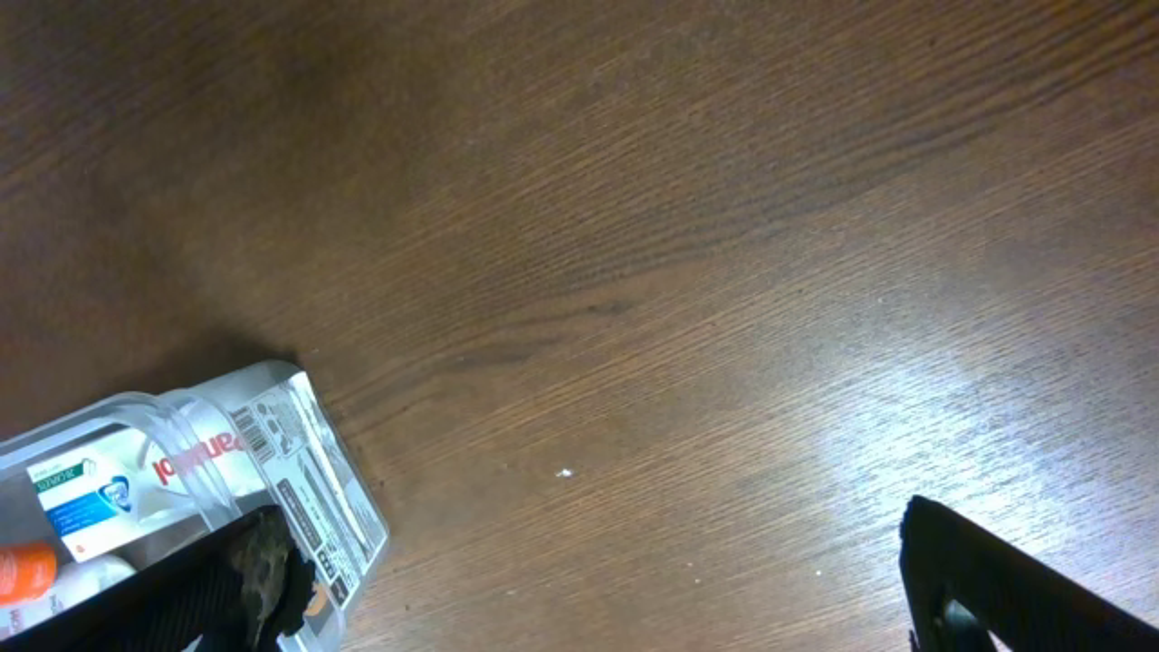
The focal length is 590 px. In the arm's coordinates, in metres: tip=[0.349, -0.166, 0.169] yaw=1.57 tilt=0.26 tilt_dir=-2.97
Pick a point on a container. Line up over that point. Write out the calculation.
Container: at (250, 413)
Where the gripper would land: (594, 331)
Offset right in the picture: about -0.138 m
Offset up in the picture: about -0.027 m
Picture right, in the arm's axes = (cos(yaw), sin(yaw)) = (cos(1.57), sin(1.57)) = (0.001, 1.000)
Picture up, in the arm's axes = (-sin(yaw), cos(yaw)) = (-1.000, 0.001)
Move = offset right * picture right + offset up * picture up = -0.138 * (0.001, 1.000) + (-0.027) * (-1.000, 0.001) = (0.027, -0.138) m
Goal = tip + move = (0.349, -0.166) + (0.027, -0.138) = (0.376, -0.304) m
Distance to move = sqrt(0.027^2 + (-0.138)^2) = 0.141 m
Lined up to begin with (within 0.02 m)? 0.141 >= 0.02, so no
